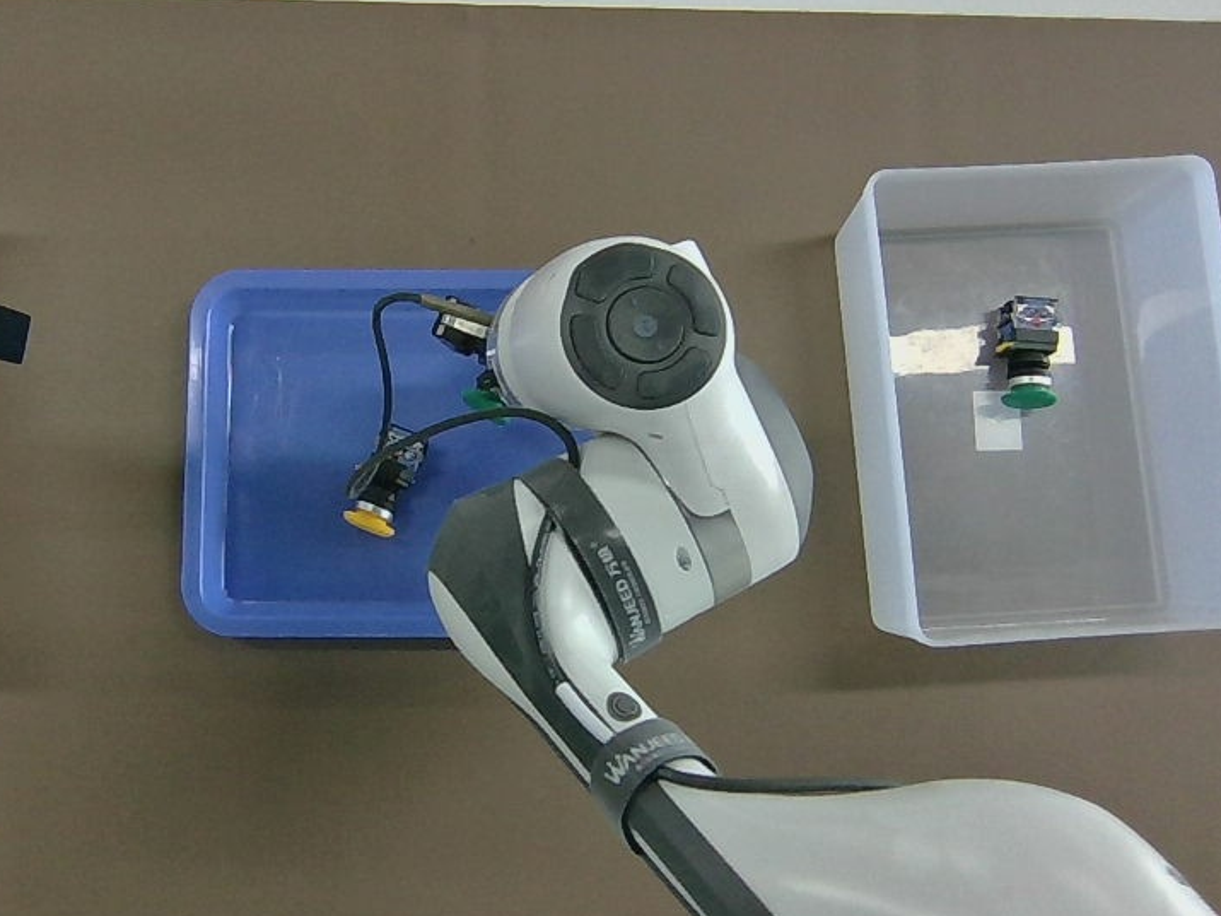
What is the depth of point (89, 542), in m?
0.866
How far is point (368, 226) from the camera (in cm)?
90.2
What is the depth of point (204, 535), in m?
0.848
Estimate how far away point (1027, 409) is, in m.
0.879
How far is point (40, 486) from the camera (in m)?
0.873
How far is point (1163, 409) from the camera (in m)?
0.878
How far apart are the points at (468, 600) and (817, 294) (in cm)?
49.6
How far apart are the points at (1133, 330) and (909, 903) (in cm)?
66.3
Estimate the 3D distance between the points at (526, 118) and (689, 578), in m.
0.509
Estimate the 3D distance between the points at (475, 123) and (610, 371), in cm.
49.5
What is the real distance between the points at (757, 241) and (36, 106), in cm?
57.1
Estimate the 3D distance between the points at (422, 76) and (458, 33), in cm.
4.5
